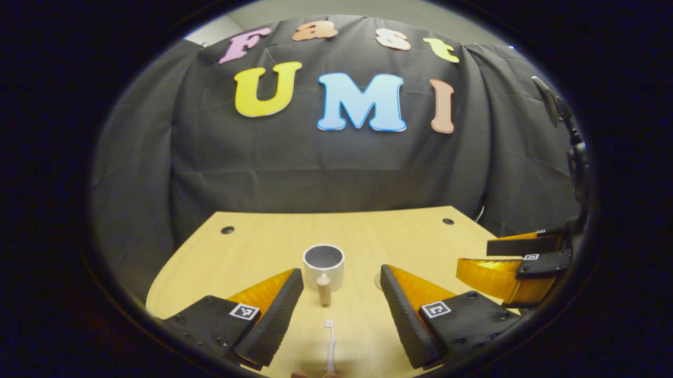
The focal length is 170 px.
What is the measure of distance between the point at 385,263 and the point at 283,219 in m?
0.44

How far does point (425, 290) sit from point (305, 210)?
2.242 ft

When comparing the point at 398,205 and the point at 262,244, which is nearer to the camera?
the point at 262,244

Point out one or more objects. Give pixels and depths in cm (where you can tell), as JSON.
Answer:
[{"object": "wooden desk", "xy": [262, 246], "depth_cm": 46.6}, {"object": "white toothbrush", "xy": [330, 347]}, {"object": "white cup", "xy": [323, 266]}]

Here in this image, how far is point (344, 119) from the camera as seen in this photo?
58.7 cm

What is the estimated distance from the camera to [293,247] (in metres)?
0.47

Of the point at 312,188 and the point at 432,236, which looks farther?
the point at 312,188

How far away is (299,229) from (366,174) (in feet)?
1.21

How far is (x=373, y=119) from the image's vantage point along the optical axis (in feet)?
1.93

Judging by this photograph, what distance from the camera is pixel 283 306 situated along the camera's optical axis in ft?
0.26

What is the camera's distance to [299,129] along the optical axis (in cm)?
60.5

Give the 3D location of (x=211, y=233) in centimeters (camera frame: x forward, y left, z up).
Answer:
(49.8, 48.1, -17.2)

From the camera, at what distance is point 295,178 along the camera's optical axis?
67.9cm

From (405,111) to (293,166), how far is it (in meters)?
0.54

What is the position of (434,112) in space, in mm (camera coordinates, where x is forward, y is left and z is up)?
(563, -426, 406)

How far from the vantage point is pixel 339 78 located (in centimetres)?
51.3

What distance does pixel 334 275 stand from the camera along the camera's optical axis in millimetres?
291
